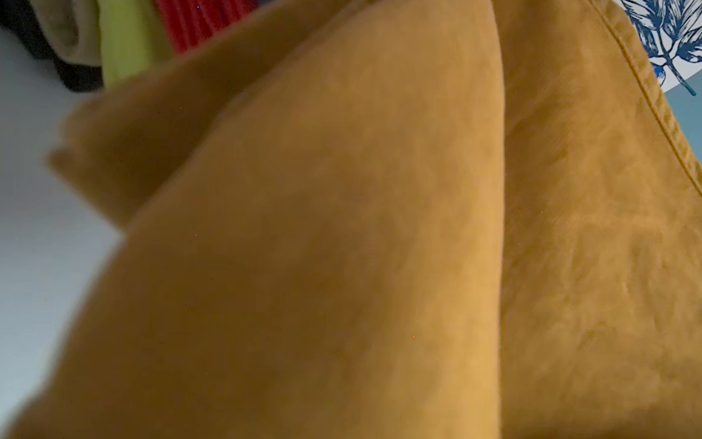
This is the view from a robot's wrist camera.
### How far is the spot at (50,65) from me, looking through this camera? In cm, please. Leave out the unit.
26

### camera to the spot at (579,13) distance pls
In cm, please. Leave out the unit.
13

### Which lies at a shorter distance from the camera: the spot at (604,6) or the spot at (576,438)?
spot at (576,438)

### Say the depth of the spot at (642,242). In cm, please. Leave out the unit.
12

